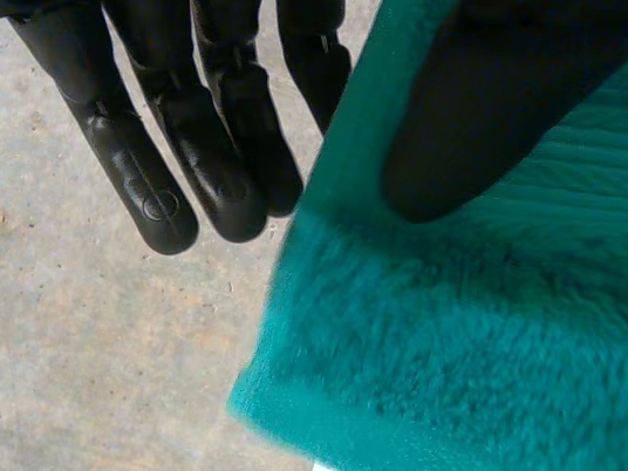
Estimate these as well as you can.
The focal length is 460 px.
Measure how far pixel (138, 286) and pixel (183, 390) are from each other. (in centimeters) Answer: approx. 12.7 centimeters
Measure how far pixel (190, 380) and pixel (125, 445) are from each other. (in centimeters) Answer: approx. 9.8 centimeters
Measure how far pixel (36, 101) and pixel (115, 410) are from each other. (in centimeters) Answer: approx. 34.8 centimeters
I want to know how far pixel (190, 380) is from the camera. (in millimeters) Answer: approx. 506 millimeters
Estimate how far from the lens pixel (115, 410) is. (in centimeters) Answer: approx. 48.8 centimeters
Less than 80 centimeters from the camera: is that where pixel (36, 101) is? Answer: yes
